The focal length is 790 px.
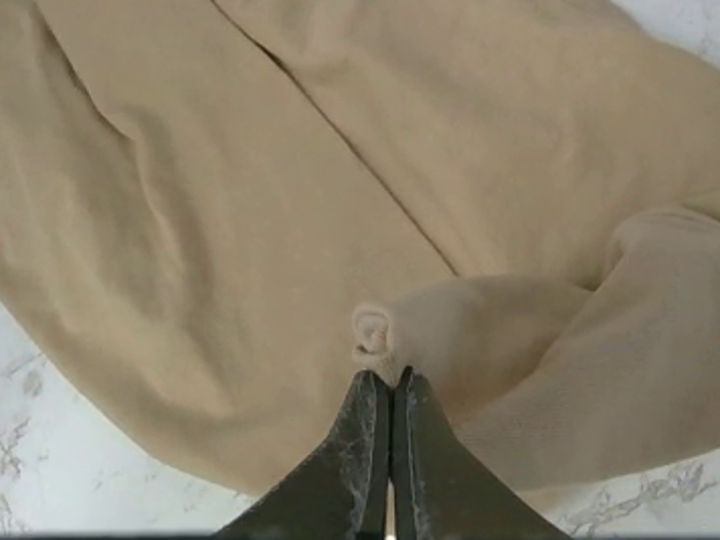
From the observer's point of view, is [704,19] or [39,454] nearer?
[704,19]

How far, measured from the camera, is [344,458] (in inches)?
3.96

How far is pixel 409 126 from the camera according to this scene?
1.089 ft

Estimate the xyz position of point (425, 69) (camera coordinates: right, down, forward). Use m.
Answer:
(0.028, -0.085, 0.334)

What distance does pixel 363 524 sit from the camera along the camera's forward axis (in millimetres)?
80

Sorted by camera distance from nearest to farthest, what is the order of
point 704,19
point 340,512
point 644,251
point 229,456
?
point 340,512 → point 644,251 → point 704,19 → point 229,456

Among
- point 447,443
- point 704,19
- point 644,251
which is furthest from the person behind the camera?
point 704,19

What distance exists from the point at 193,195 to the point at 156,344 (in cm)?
7.0

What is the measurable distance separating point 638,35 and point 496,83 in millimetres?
58

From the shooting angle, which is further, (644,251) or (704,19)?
(704,19)

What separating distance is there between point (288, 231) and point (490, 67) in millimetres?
110

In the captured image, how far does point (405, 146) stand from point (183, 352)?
13.2 cm

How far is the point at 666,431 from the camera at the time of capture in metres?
0.244

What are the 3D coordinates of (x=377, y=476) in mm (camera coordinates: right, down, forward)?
(2, 25, 95)

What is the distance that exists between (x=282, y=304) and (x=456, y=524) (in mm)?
266

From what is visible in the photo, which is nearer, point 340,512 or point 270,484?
point 340,512

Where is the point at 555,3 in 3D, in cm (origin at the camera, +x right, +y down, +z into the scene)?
(8.0, -10.9, 32.0)

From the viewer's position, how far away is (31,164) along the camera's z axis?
1.308 feet

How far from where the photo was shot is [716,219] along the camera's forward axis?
272 millimetres

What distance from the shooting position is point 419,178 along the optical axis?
0.327 m

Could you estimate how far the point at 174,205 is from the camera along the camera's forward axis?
370 millimetres

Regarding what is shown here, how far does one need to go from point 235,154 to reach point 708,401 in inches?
8.94

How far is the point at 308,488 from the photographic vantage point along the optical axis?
91 mm
